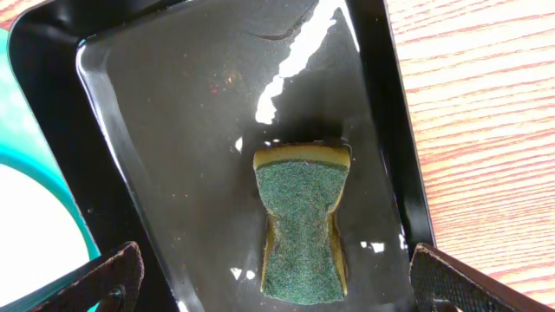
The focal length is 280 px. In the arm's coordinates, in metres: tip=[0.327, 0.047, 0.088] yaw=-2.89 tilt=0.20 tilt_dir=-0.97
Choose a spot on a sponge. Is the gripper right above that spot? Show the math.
Sponge: pixel (302, 227)
Spot straight below the gripper: (283, 191)
Error right in the picture ≈ 0.011 m
Error up in the picture ≈ -0.022 m
Picture right, in the arm's axes = (cos(yaw), sin(yaw)) = (cos(-2.89), sin(-2.89)) = (-0.969, -0.249)
Picture up, in the arm's axes = (-sin(yaw), cos(yaw)) = (0.249, -0.969)
Move = error right × picture right + error up × picture up = 0.011 × (-0.969, -0.249) + (-0.022) × (0.249, -0.969) = (-0.016, 0.019) m
Goal = tip + move = (0.327, 0.047) + (-0.016, 0.019) = (0.311, 0.066) m
Distance to move = √((-0.016)² + 0.019²) = 0.025 m
Lined up (within 0.02 m)? 0.025 ≥ 0.02, so no
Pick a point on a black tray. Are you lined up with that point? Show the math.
Black tray: pixel (173, 113)
Spot straight below the gripper: (283, 191)
Error right in the picture ≈ -0.073 m
Error up in the picture ≈ 0.038 m
Picture right, in the arm's axes = (cos(yaw), sin(yaw)) = (cos(-2.89), sin(-2.89)) = (-0.969, -0.249)
Picture up, in the arm's axes = (-sin(yaw), cos(yaw)) = (0.249, -0.969)
Move = error right × picture right + error up × picture up = -0.073 × (-0.969, -0.249) + 0.038 × (0.249, -0.969) = (0.080, -0.019) m
Goal = tip + move = (0.327, 0.047) + (0.080, -0.019) = (0.407, 0.028) m
Distance to move = √(0.080² + (-0.019)²) = 0.082 m
Lined up (within 0.02 m)? 0.082 ≥ 0.02, so no
